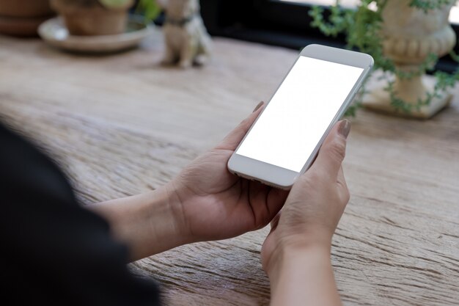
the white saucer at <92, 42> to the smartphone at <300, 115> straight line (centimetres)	54.0
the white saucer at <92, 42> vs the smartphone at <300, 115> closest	smartphone
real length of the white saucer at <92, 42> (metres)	0.144
